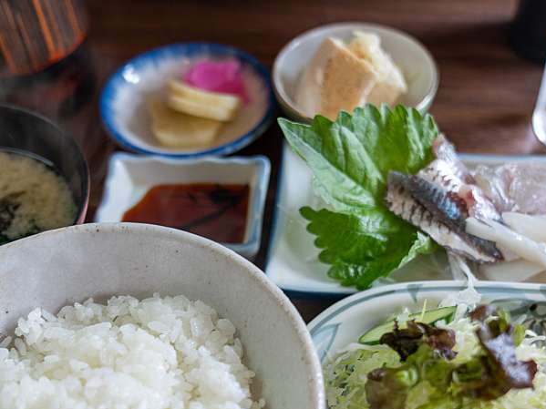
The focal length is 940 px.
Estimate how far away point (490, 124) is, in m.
0.528
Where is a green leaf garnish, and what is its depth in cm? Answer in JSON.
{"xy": [362, 187], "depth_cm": 45.8}
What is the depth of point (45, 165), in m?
0.463
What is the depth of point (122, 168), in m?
0.483
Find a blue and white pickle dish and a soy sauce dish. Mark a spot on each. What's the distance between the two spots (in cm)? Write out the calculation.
Blue and white pickle dish: at (153, 86), depth: about 53.7 cm
Soy sauce dish: at (190, 197), depth: about 48.8 cm
Offset across the image: about 7.6 cm
Depth offset = 53.7 - 48.8 = 4.9 cm
Distance = sqrt(offset across the image^2 + depth offset^2) = sqrt(7.6^2 + 4.9^2) = 9.0 cm
